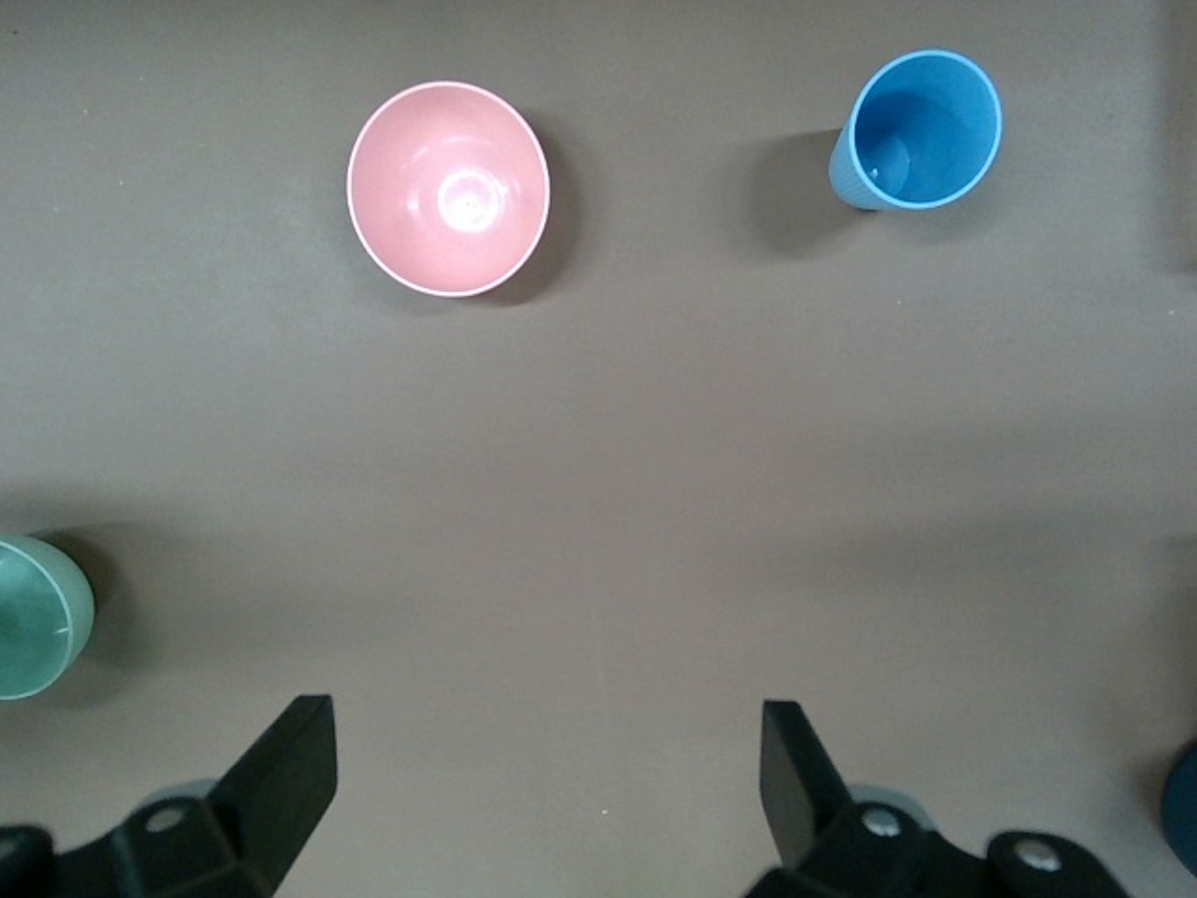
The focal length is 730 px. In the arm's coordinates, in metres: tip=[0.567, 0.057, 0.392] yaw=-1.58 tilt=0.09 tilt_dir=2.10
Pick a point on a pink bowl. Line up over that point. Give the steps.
Pink bowl: at (449, 189)
Spot straight below the gripper: (625, 445)
Error right in the image ≈ -0.125 m
Error up in the image ≈ 0.187 m
Image right, in the arm's axes = (cos(yaw), sin(yaw)) = (cos(-1.58), sin(-1.58)) = (-0.009, -1.000)
Image up, in the arm's axes = (-sin(yaw), cos(yaw)) = (1.000, -0.009)
Move = error right × image right + error up × image up = -0.125 × (-0.009, -1.000) + 0.187 × (1.000, -0.009) = (0.188, 0.123) m
Target = tip + move = (0.567, 0.057) + (0.188, 0.123) = (0.755, 0.180) m
Distance to move = √(0.188² + 0.123²) = 0.225 m
Lined up before the move (within 0.02 m)? 0.225 ≥ 0.02, so no
